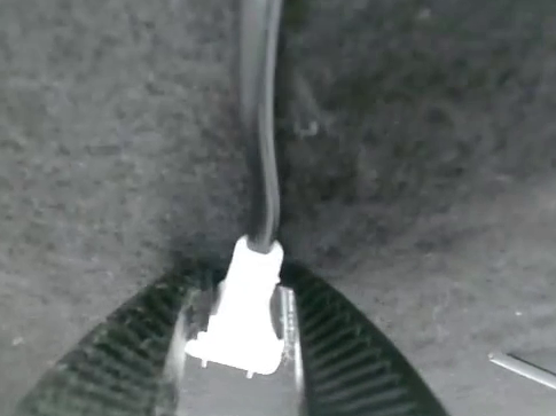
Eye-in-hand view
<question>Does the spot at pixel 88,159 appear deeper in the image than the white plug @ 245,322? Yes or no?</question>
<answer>No</answer>
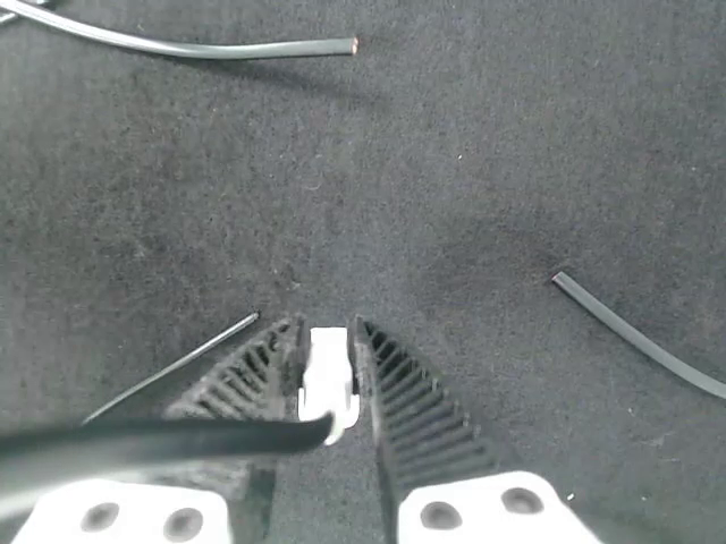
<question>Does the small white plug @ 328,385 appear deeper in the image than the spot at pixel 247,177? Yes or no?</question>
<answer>No</answer>
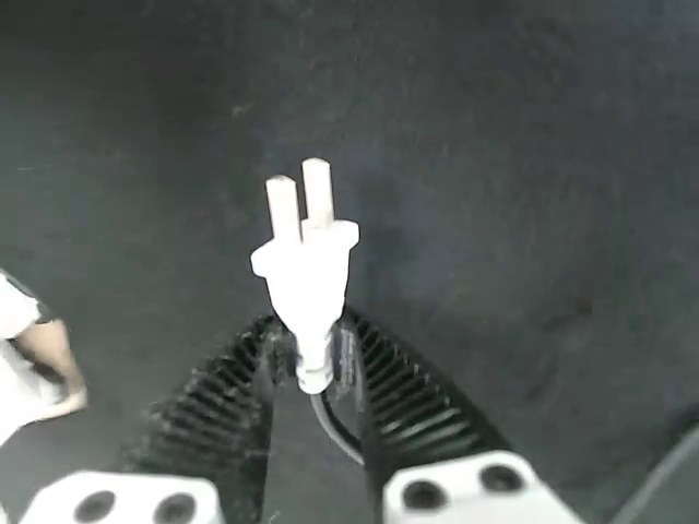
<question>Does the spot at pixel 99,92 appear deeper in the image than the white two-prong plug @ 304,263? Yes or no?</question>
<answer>Yes</answer>
